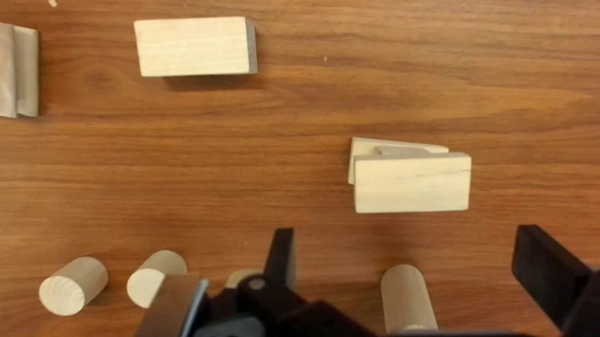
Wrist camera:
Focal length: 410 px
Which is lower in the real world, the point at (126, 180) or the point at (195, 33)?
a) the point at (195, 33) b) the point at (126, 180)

b

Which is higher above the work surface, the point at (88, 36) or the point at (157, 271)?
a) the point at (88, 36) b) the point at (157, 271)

b

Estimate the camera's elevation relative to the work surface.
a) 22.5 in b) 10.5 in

b

